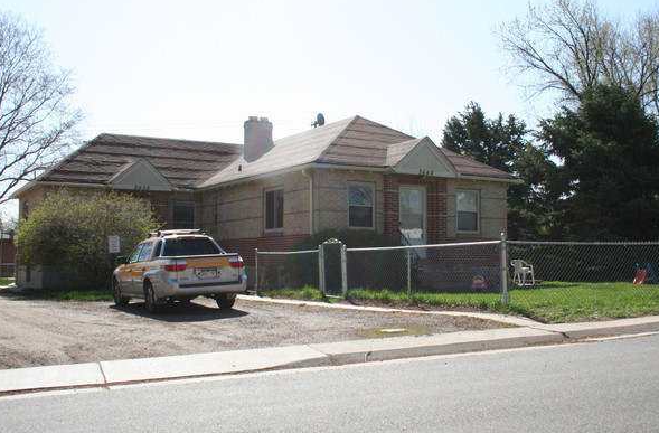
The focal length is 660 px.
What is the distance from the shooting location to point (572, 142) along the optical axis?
25.4m

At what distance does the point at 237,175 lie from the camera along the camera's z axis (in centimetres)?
2355

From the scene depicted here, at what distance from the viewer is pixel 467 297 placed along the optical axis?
14235 mm

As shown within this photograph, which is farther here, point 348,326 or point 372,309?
point 372,309

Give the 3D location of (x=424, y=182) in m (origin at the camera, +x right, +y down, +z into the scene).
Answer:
(3.07, -1.08, 21.42)

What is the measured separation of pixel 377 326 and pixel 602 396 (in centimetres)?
543

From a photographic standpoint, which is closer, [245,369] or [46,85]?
[245,369]

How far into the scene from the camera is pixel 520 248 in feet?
78.8

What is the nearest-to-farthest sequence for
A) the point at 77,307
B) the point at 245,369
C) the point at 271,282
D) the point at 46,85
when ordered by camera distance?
1. the point at 245,369
2. the point at 77,307
3. the point at 271,282
4. the point at 46,85

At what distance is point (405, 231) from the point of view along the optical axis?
2130 centimetres

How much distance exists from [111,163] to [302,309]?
13794 millimetres

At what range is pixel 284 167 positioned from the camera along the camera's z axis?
20.3m

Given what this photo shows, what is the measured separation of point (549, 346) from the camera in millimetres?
9323

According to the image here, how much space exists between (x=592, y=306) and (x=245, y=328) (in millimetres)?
6583

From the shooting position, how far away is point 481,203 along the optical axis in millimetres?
22667

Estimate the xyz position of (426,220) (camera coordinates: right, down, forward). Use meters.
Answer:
(3.16, 0.15, 21.57)

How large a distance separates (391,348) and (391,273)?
31.0 ft

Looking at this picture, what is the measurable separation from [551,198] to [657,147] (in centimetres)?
412

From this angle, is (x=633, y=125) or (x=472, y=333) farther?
(x=633, y=125)

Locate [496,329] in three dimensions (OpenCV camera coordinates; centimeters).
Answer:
(263, 178, 1050)

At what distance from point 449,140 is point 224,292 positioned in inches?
1101

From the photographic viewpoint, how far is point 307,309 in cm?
1419

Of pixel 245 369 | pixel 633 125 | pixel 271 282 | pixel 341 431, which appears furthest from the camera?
pixel 633 125
